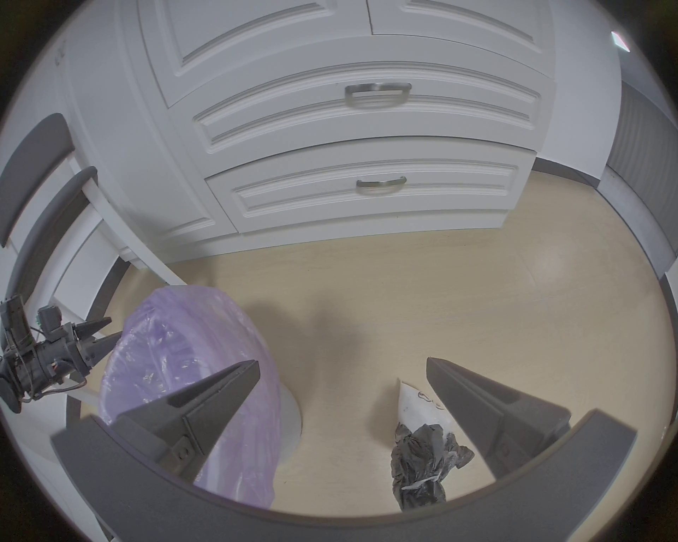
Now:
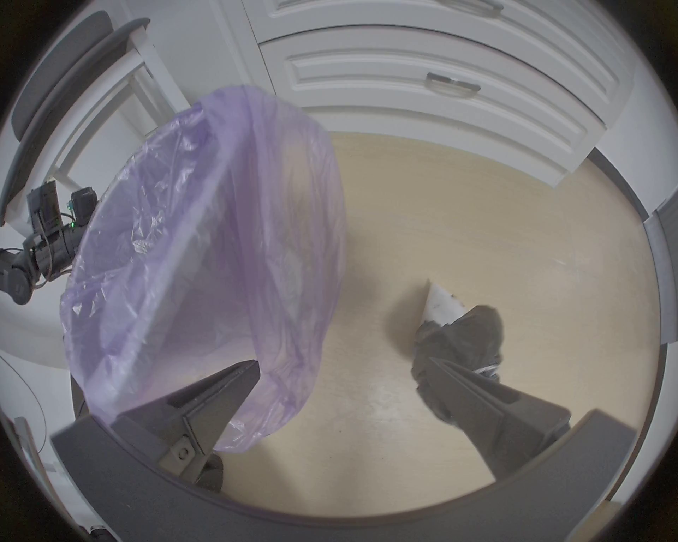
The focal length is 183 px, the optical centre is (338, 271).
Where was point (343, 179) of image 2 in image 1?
[305, 297]
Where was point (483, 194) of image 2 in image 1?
[432, 273]
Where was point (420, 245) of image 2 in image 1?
[383, 348]
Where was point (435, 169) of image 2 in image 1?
[384, 264]
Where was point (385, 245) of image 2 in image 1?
[352, 357]
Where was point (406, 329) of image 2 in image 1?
[387, 427]
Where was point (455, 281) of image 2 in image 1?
[422, 372]
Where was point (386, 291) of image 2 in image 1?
[362, 400]
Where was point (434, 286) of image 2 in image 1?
[402, 387]
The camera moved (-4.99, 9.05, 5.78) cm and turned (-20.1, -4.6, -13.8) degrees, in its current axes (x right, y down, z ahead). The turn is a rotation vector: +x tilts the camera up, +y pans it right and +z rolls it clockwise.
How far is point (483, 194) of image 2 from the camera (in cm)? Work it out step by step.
Match in image 1: (432, 273)
Lens distortion: too large to triangulate
Estimated depth ≈ 31.4 cm
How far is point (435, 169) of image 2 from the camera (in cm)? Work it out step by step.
Match in image 1: (384, 264)
Lens distortion: too large to triangulate
Estimated depth ≈ 34.6 cm
